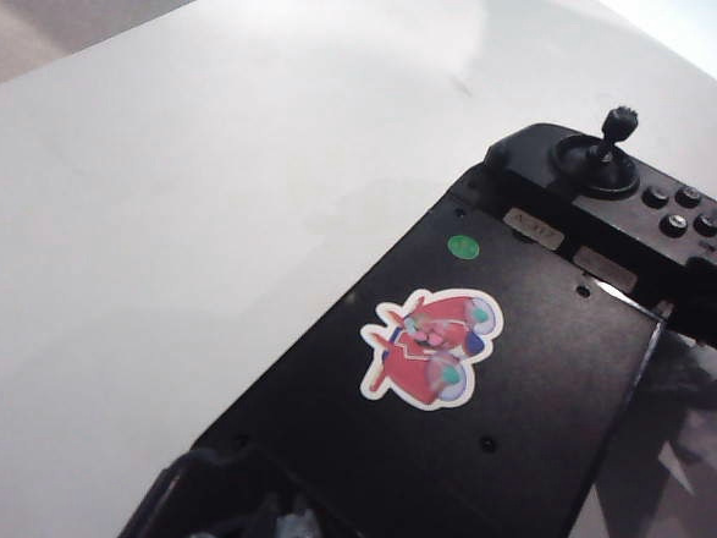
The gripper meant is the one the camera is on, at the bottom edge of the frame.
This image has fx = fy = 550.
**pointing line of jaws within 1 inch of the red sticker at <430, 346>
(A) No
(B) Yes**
A

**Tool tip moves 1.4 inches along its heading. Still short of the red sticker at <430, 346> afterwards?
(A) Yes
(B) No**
A

